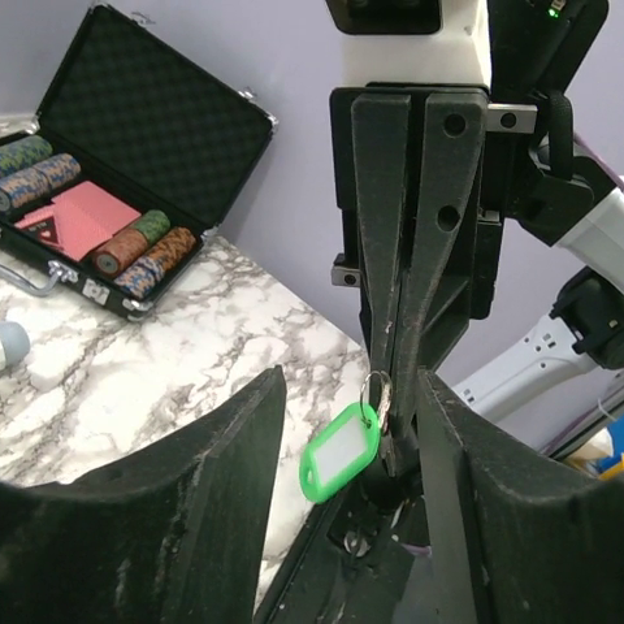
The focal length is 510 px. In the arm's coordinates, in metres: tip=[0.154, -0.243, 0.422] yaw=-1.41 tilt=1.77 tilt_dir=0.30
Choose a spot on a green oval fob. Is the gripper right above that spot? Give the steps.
Green oval fob: pixel (343, 450)
Going straight down, the gripper lands: below the picture
Offset right in the picture ≈ 0.015 m
Offset up in the picture ≈ 0.001 m
Picture right, in the arm's axes = (cos(yaw), sin(yaw)) = (cos(-1.41), sin(-1.41)) = (0.160, -0.987)
Picture up, in the arm's axes = (-sin(yaw), cos(yaw)) = (0.987, 0.160)
Move = offset right · picture right + offset up · picture up = 0.015 · (0.160, -0.987) + 0.001 · (0.987, 0.160) = (0.003, -0.015) m
Target = tip + move = (0.154, -0.243) + (0.003, -0.015) = (0.157, -0.258) m
Distance to move = √(0.003² + (-0.015)²) = 0.015 m
Lined up (within 0.02 m)? 0.015 < 0.02, so yes
